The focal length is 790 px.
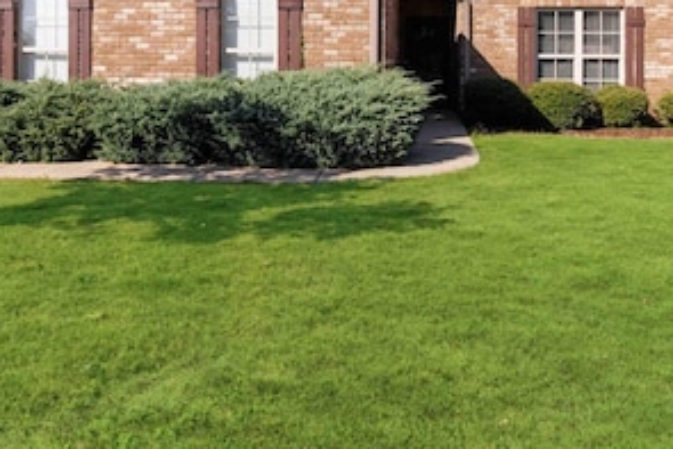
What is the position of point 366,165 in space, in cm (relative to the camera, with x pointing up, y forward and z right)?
(81, 1043, 39)

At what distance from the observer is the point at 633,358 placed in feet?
13.4

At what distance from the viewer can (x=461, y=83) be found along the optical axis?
1740 centimetres

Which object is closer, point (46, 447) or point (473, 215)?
point (46, 447)

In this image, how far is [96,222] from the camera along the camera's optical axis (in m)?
7.04

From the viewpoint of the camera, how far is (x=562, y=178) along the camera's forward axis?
9.42 meters

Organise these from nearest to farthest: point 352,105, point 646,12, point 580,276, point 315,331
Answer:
point 315,331, point 580,276, point 352,105, point 646,12

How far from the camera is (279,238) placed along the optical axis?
256 inches

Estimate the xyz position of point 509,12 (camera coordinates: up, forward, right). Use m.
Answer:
(4.72, 17.07, 3.85)

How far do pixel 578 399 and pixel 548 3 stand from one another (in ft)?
48.8

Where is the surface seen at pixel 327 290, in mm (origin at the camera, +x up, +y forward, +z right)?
(-407, 5110, -58)

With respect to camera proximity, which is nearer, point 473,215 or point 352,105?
point 473,215

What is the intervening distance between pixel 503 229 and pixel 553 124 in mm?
9827

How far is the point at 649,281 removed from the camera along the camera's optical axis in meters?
5.35

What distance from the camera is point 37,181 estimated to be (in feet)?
30.6

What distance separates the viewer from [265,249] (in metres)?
6.14

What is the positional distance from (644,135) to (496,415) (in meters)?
13.1

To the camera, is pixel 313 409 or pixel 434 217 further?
pixel 434 217

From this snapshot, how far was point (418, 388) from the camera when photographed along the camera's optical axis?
12.2 ft

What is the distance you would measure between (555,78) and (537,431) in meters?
15.1

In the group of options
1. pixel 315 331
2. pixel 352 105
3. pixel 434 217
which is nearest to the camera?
pixel 315 331

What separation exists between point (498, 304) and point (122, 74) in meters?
10.4

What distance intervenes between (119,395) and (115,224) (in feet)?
11.5
